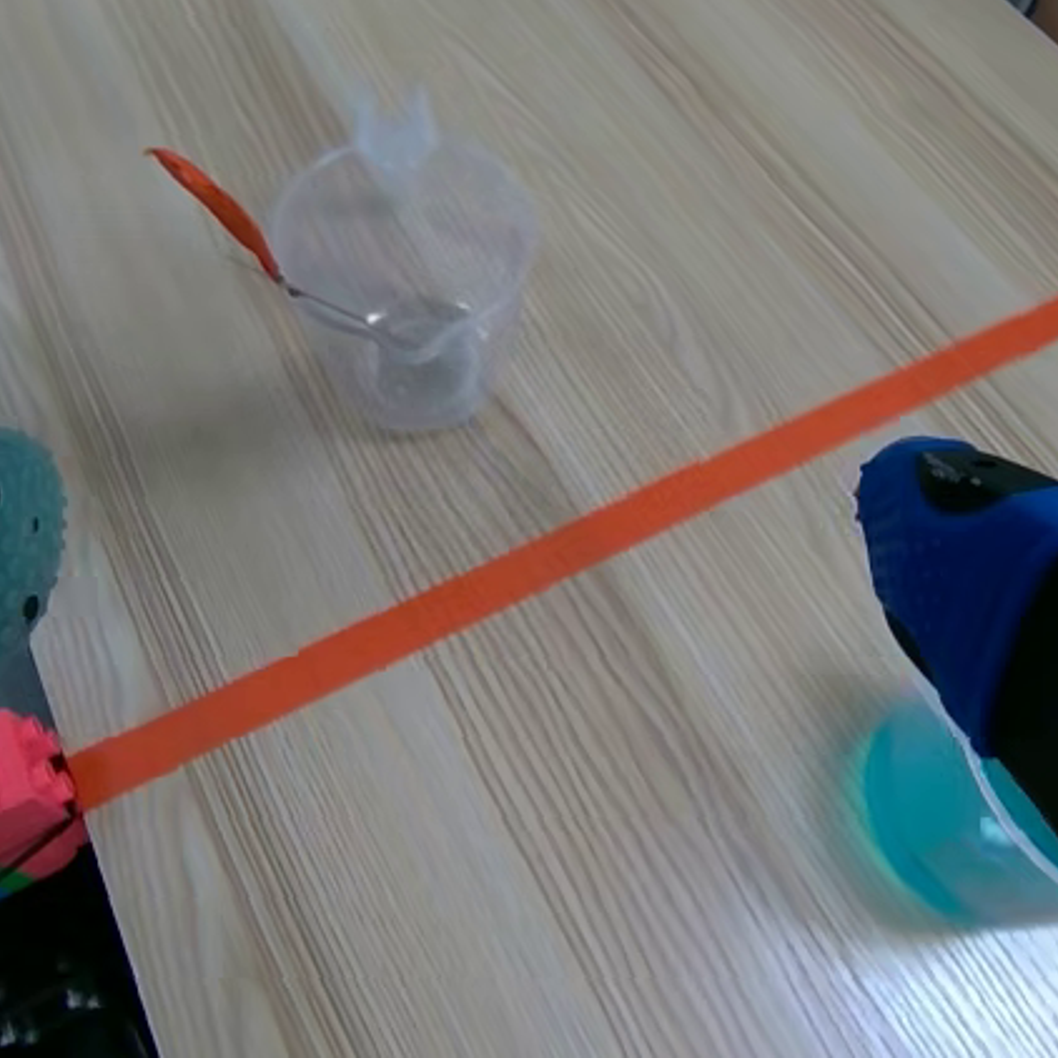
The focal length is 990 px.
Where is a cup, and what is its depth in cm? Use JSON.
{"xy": [953, 826], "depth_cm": 28.5}
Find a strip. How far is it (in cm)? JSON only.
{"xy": [141, 755], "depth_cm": 33.4}
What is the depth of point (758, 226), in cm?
47.5
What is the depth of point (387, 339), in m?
0.325
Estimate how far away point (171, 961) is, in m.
0.305
